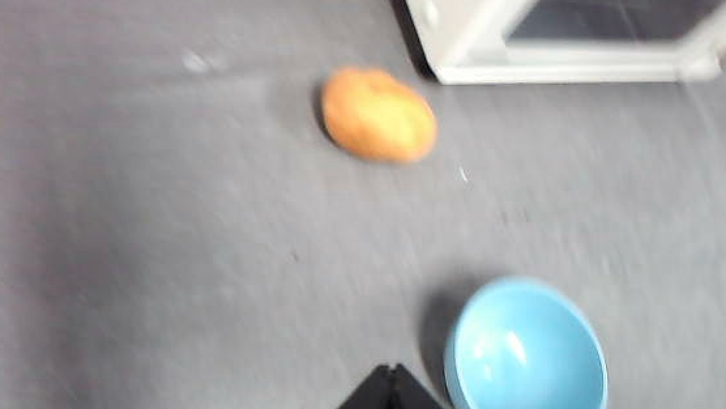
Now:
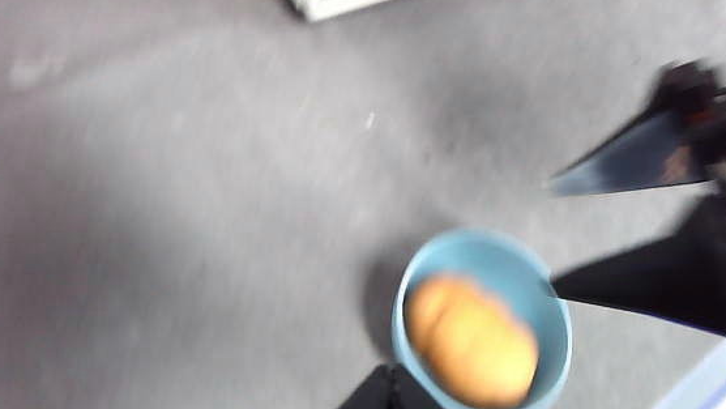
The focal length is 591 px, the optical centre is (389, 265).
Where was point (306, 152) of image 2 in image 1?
[404, 185]
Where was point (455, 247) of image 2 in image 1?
[516, 296]
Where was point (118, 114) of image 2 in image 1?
[261, 115]
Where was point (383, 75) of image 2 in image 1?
[483, 140]
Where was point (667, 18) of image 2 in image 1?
out of view
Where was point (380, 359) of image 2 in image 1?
[425, 379]
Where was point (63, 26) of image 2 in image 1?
[236, 36]
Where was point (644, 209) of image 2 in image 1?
[691, 318]
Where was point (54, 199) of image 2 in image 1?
[194, 167]
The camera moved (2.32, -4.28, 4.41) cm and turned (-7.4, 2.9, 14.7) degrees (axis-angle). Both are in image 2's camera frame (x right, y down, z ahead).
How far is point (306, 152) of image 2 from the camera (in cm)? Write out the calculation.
In image 1: (404, 185)
Lens distortion: small
Corrected for the turn = (404, 185) rotated by (7.4, -2.9, -14.7) degrees = (343, 109)
Shift in y = 109 - 152 = -43 px
Pixels from centre = 109 - 265 = -156 px
Depth = (focal length * move down - pixels from centre * move ahead) / shift = (591 * (-4.28) - (-156) * 4.41) / (-43) = (-2529.48 - (-687.96)) / (-43) = -1841.52 / (-43) = 42.8 cm
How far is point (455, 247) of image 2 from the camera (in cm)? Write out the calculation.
In image 1: (516, 296)
Lens distortion: small
Corrected for the turn = (516, 296) rotated by (7.4, -2.9, -14.7) degrees = (480, 191)
Shift in y = 191 - 247 = -56 px
Pixels from centre = 191 - 265 = -74 px
Depth = (focal length * move down - pixels from centre * move ahead) / shift = (591 * (-4.28) - (-74) * 4.41) / (-56) = (-2529.48 - (-326.34)) / (-56) = -2203.14 / (-56) = 39.3 cm
